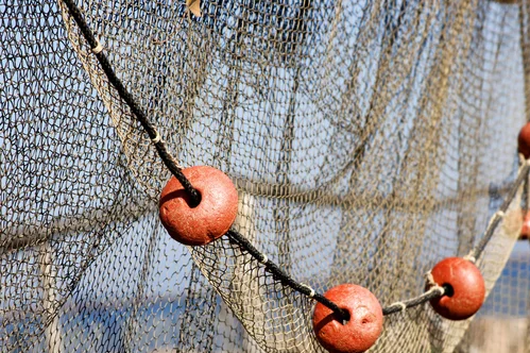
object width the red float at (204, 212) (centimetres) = 8.5
